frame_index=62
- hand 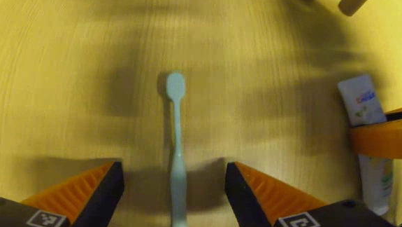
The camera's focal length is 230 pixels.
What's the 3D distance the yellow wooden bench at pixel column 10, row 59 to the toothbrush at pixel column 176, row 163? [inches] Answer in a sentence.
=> I get 7 inches.
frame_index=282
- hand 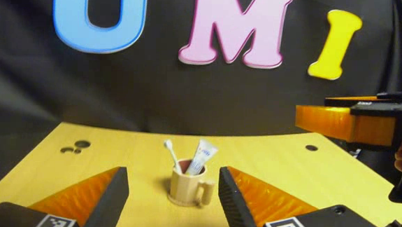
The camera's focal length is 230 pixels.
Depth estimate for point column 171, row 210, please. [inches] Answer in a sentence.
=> Point column 171, row 210 sits about 19 inches away.
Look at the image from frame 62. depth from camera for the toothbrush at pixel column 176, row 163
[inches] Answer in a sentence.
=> The camera is 6 inches from the toothbrush at pixel column 176, row 163.
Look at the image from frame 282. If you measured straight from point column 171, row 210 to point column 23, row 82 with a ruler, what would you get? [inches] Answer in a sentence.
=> That's roughly 26 inches.
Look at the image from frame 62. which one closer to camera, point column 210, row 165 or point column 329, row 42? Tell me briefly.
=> point column 210, row 165
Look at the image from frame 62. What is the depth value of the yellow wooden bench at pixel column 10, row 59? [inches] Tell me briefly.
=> Close to 6 inches.
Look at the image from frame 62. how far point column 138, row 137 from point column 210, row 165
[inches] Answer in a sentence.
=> It's about 2 inches.
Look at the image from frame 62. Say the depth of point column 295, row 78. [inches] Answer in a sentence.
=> I'd estimate 7 inches.
